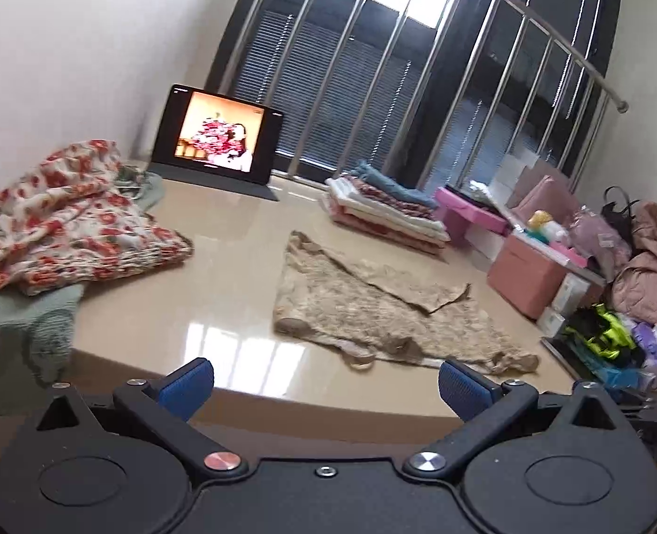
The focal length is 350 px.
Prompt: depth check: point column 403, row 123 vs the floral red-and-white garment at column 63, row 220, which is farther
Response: point column 403, row 123

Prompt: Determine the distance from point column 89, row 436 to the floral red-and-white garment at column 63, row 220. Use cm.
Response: 33.7cm

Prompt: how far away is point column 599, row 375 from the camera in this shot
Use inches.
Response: 19.1in

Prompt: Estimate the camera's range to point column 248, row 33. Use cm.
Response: 85.2cm

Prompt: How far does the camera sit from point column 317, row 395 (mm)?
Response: 265mm

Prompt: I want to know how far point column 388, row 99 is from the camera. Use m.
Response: 0.985m

